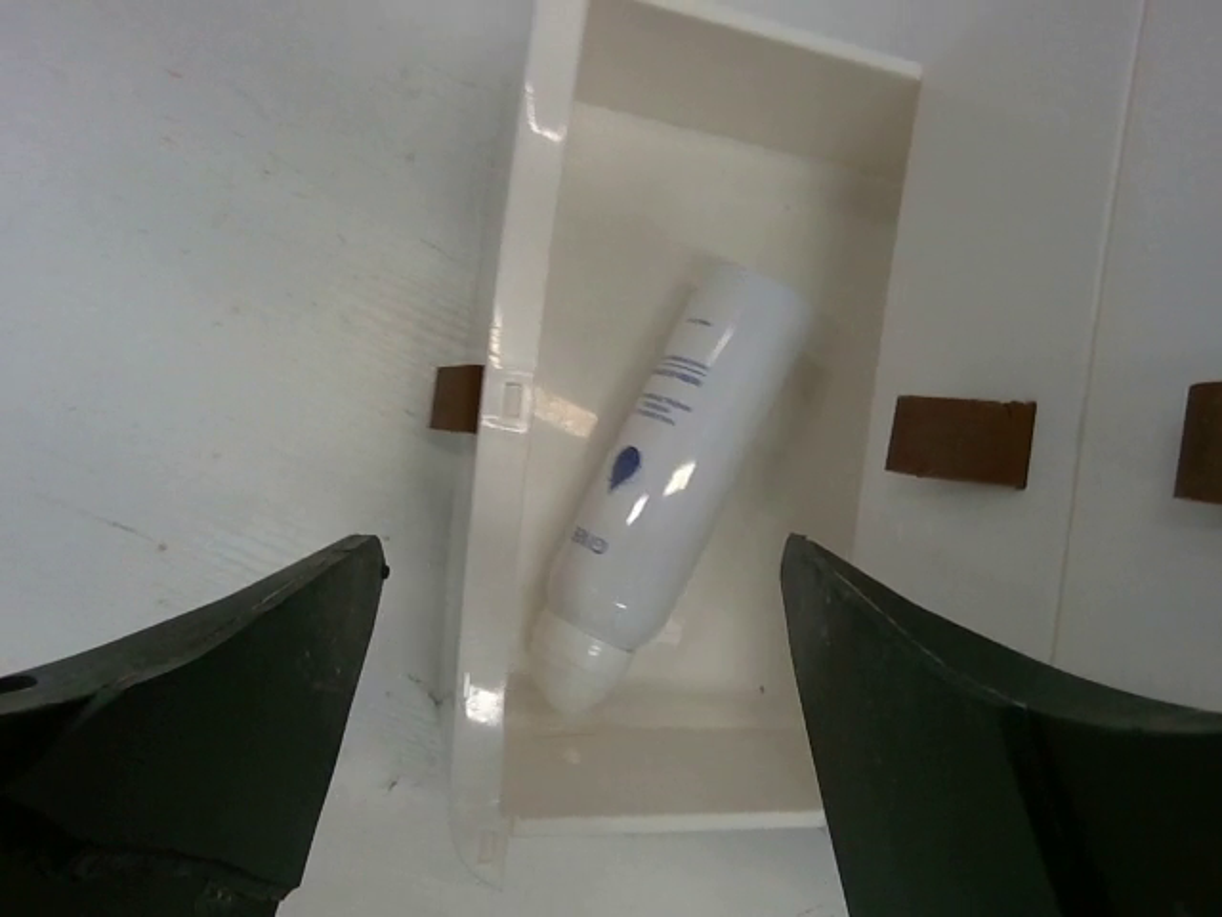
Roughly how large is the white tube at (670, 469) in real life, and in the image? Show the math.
True size ≈ 17.0 cm
Edges: (554, 703), (765, 279)
Size in the image = √((765 − 554)² + (703 − 279)²) = 474 px
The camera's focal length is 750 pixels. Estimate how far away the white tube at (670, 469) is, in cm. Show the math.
Depth = focal length × true size / size in the image = 750 × 17.0 / 474 = 26.9 cm
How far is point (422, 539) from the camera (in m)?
0.27
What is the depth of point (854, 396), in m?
0.31
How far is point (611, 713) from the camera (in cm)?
29.3
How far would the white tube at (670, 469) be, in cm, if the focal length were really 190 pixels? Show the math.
Depth = focal length × true size / size in the image = 190 × 17.0 / 474 = 6.8 cm
